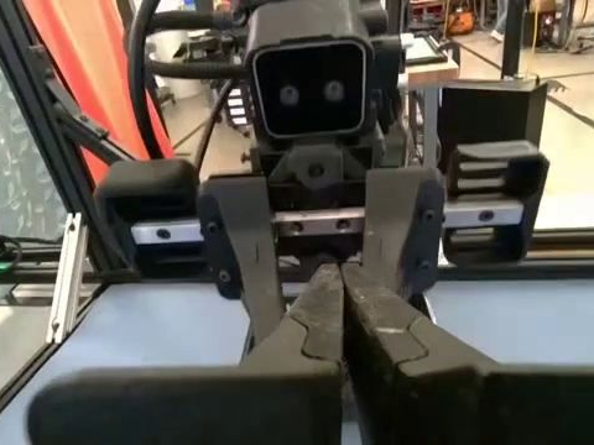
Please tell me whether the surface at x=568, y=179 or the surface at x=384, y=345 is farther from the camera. the surface at x=568, y=179
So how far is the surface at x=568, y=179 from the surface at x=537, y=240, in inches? 93.7 in
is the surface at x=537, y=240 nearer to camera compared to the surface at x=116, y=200 nope
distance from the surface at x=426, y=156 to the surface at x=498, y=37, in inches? 163.7 in
